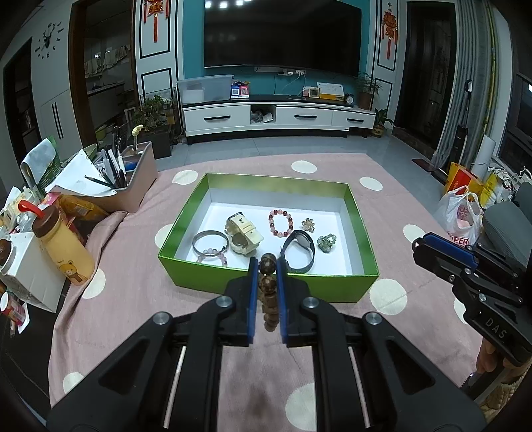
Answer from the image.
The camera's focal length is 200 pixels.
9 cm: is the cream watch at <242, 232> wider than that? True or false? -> false
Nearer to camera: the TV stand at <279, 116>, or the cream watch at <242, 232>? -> the cream watch
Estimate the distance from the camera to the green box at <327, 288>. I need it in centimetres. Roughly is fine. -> about 23 cm
